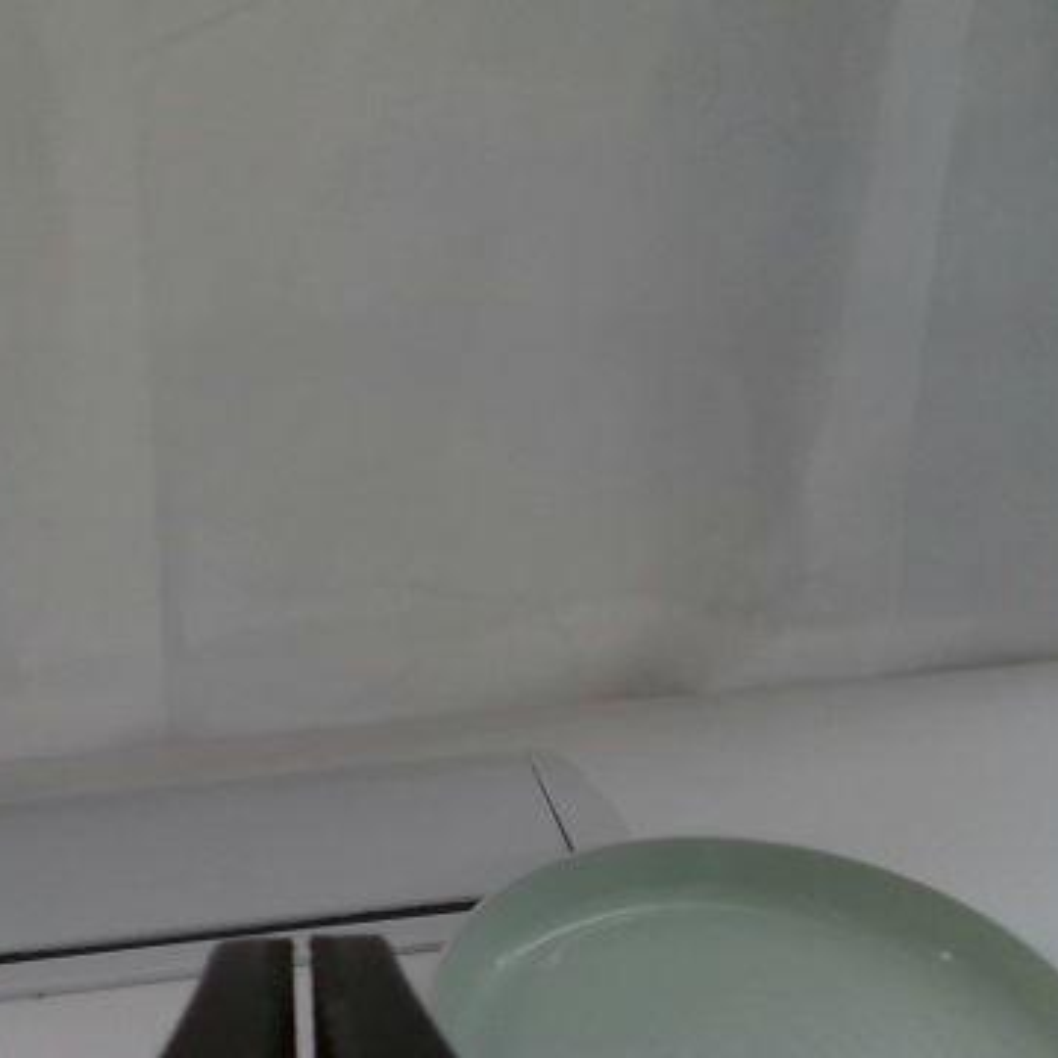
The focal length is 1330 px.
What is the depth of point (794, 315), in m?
0.55
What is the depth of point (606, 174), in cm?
51.9
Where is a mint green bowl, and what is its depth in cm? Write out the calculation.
Location: (762, 956)
Edges: (448, 947), (1033, 947)
Size in the image = 1033 - 448 = 585 px
Physical size: about 17.5 cm
Distance = focal length * physical size / size in the image = 1330 * 17.5 / 585 = 39.8 cm
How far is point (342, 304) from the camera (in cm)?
52.3
